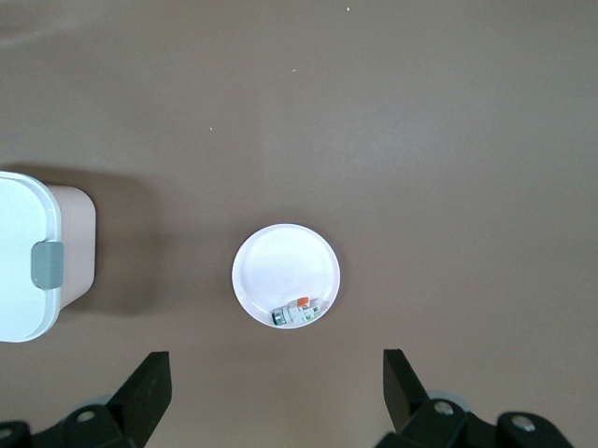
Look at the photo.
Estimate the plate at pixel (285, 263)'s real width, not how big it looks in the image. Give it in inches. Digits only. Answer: 7.2
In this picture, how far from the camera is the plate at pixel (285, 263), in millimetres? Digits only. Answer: 626
